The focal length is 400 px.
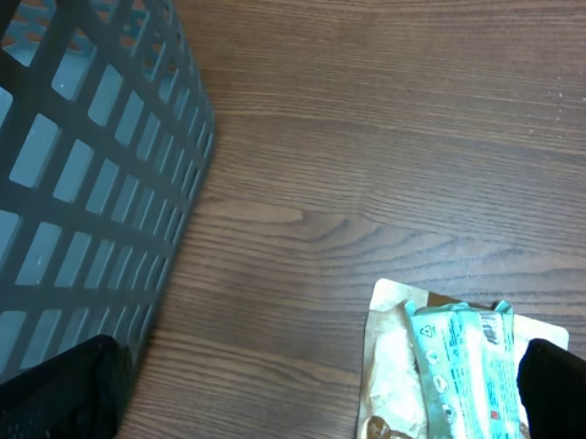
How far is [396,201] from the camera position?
342mm

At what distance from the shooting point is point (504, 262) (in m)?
0.319

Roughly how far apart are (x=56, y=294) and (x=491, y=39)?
40.3 cm

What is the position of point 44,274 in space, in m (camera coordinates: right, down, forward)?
(-0.107, 0.024, 0.175)

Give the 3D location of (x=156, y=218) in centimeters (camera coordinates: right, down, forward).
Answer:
(-9.1, 0.0, 27.0)

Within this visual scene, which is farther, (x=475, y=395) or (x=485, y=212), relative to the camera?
(x=485, y=212)

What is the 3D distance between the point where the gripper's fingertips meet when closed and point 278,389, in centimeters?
24.8

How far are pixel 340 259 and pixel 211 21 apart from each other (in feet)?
0.906

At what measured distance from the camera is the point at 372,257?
1.096ft

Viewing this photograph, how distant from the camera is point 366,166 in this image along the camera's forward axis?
0.353 meters

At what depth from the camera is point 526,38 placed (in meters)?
0.361

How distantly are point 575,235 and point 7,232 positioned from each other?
1.243 ft

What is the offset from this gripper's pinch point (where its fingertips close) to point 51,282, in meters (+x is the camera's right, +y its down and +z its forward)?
(-0.111, -0.006, 0.086)

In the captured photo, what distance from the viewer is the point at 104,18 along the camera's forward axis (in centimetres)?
17.3

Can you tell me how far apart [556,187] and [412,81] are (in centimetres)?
15.8

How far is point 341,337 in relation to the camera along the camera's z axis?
12.71 inches

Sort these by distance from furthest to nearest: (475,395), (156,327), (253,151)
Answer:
1. (253,151)
2. (156,327)
3. (475,395)

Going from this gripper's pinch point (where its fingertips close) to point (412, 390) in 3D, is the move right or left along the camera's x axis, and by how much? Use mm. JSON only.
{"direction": "right", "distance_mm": 83}

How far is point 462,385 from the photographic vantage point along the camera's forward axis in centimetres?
26.4

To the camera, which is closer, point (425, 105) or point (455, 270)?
point (455, 270)

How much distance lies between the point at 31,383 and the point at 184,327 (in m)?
0.281

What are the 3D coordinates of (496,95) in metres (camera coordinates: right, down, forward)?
(0.186, -0.113, 0.352)

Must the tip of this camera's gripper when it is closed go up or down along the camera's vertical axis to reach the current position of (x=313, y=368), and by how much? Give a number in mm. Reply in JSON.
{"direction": "down", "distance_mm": 87}

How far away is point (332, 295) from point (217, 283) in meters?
0.099

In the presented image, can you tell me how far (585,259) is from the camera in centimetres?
31.1

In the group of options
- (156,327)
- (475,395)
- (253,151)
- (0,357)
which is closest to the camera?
(0,357)

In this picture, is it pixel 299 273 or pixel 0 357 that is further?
pixel 299 273
